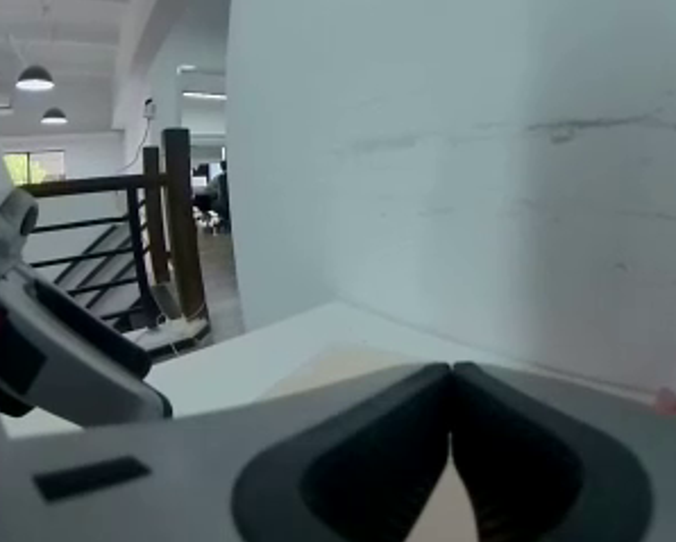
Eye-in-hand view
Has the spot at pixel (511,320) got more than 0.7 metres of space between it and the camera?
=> No.
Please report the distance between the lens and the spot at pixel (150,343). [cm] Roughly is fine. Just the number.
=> 224
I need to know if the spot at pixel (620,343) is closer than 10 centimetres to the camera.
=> No.
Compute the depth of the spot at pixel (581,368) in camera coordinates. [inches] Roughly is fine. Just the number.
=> 13
